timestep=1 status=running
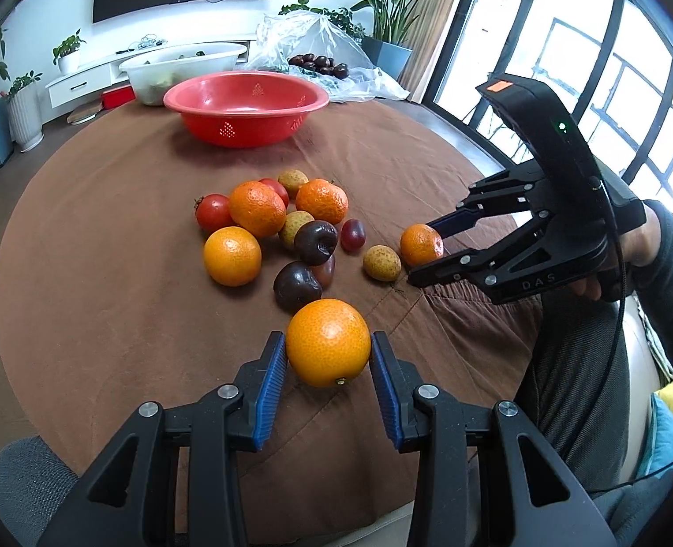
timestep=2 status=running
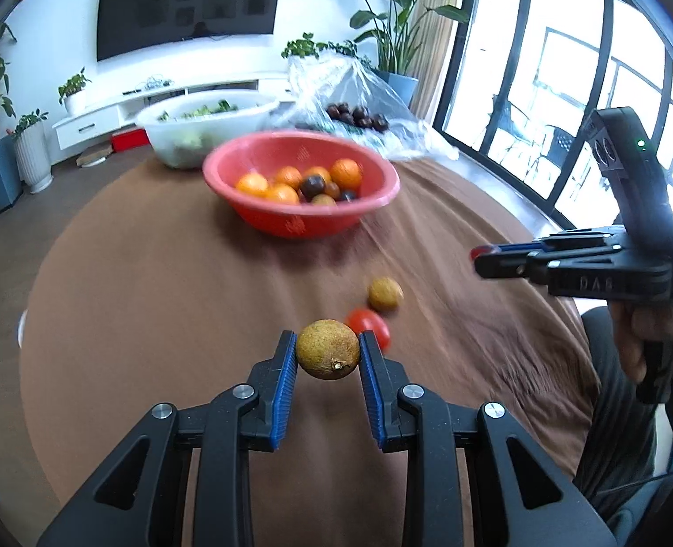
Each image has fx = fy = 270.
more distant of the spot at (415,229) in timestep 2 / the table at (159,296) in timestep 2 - the spot at (415,229) in timestep 2
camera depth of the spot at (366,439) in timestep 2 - 0.143 m
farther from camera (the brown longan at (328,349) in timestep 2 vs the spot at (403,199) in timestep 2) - the spot at (403,199) in timestep 2
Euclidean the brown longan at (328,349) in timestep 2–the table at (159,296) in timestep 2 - 0.159 m
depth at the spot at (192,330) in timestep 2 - 0.173 m
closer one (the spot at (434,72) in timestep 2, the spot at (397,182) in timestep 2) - the spot at (397,182) in timestep 2
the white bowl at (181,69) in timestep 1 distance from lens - 0.264 m
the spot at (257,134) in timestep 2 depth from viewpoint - 0.299 m
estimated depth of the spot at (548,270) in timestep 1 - 0.107 m
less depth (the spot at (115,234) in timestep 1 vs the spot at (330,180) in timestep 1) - the spot at (115,234) in timestep 1
